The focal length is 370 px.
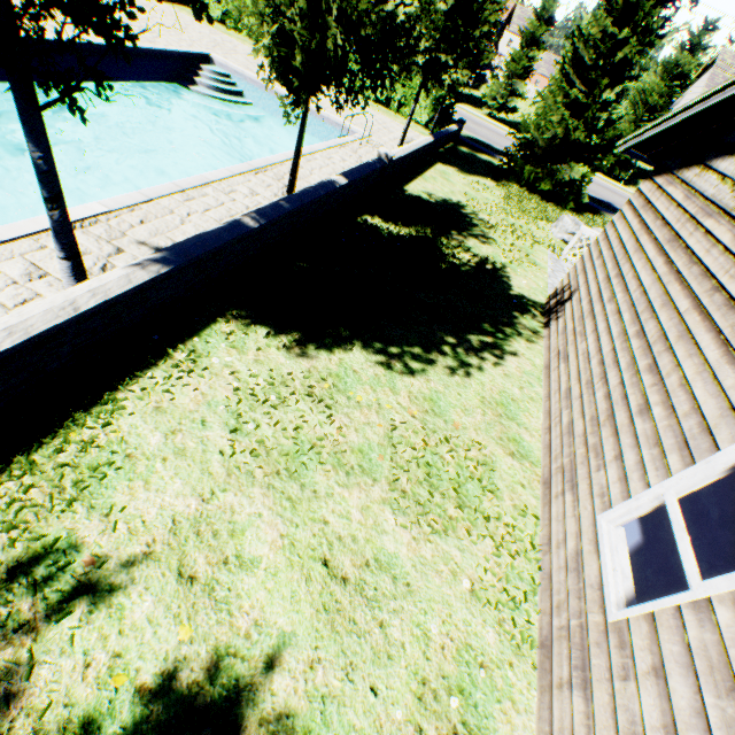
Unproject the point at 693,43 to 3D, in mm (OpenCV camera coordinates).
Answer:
(23574, -23491, 26609)

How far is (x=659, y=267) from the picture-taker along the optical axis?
5.34 meters

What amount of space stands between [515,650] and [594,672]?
811 mm

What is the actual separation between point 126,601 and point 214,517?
0.88 m

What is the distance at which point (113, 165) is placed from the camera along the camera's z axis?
36.4ft

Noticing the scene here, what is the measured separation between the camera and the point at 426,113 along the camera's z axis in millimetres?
19812

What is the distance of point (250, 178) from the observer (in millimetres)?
8906

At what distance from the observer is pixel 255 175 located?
9.12 m

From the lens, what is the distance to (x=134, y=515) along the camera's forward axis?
3.38 metres

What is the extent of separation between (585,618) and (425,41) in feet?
53.9

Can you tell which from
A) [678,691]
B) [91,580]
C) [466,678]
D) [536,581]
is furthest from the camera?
[536,581]

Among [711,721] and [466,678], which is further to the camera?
[466,678]

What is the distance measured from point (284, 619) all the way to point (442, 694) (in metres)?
1.55

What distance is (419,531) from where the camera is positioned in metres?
4.21

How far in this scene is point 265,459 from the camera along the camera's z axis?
13.7ft

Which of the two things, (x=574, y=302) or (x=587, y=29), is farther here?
(x=587, y=29)

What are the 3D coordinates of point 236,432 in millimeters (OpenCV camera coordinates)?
(-1510, 745, 4219)

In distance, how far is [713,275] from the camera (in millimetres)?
4188

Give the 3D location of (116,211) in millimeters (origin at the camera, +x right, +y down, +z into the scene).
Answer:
(-4305, -2670, 6305)

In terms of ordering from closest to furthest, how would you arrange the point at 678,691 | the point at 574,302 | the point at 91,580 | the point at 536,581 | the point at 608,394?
the point at 678,691 < the point at 91,580 < the point at 536,581 < the point at 608,394 < the point at 574,302

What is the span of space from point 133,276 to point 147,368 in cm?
109

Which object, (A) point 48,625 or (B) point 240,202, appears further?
(B) point 240,202

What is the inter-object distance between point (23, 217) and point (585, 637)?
513 inches
